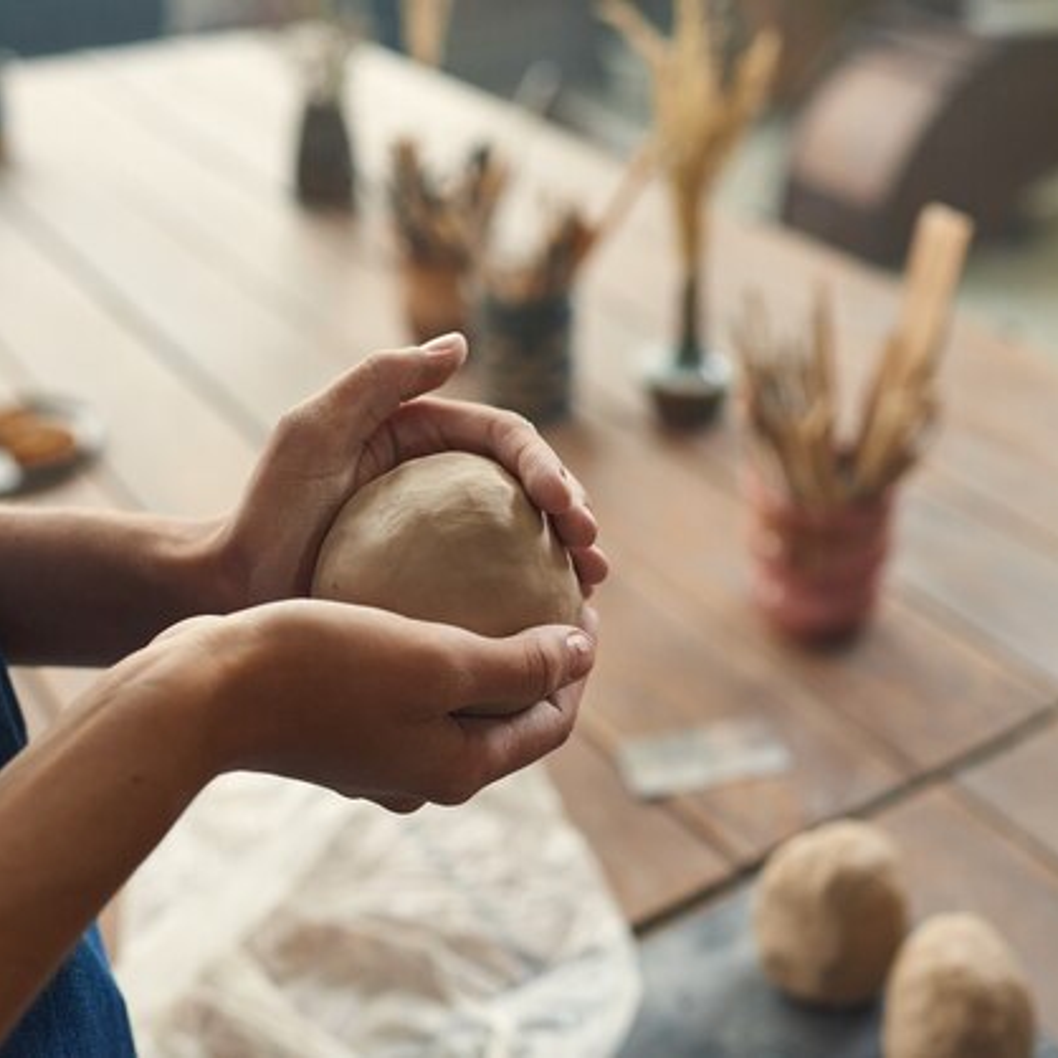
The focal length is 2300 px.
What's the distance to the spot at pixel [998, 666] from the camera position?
135.9 cm
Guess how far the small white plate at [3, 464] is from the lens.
154.3 cm
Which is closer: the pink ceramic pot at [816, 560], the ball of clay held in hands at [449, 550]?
the ball of clay held in hands
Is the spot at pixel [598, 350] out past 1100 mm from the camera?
yes
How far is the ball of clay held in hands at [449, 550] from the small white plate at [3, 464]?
66.5 cm
